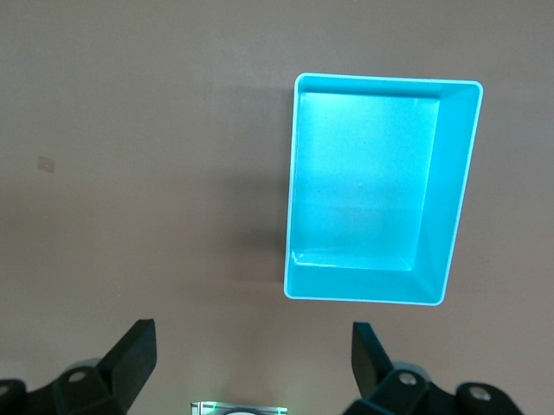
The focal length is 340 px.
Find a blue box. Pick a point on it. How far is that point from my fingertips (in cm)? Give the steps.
Where the fingertips would meet: pixel (257, 330), depth ≈ 16.4 cm
Blue box: pixel (383, 144), depth ≈ 54.4 cm
Ahead = object depth − fingertip depth = 54.4 − 16.4 = 38.0 cm
Right of the fingertips ≈ 18.1 cm
Down from the fingertips ≈ -16.4 cm
Straight-line distance = √(ahead² + right² + down²) = √(38.0² + 18.1² + (-16.4)²) = 45.2 cm
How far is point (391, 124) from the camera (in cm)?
53.5
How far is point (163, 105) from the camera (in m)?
0.535
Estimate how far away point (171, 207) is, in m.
0.577
